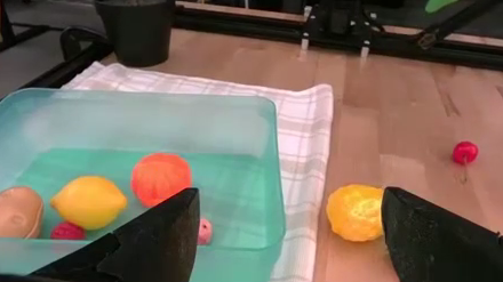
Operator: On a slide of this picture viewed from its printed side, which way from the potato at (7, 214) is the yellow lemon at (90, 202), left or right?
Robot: Right.
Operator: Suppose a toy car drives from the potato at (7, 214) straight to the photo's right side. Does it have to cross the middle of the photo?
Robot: Yes.
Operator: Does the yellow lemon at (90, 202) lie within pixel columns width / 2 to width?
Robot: No.
